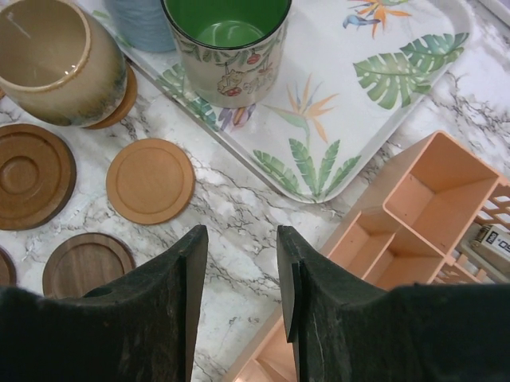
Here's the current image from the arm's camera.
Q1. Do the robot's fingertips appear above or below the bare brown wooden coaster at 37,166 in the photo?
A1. The robot's fingertips appear below the bare brown wooden coaster at 37,166 in the photo.

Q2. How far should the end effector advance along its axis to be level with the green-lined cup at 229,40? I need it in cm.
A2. It's 25.9cm.

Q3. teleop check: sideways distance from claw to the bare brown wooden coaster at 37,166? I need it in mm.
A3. 214mm to the left, roughly.

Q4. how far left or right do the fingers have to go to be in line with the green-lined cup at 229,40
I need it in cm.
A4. Roughly 1.9cm to the left for the green-lined cup at 229,40.

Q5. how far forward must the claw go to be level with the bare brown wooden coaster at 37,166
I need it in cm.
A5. The bare brown wooden coaster at 37,166 is 14.5cm ahead.

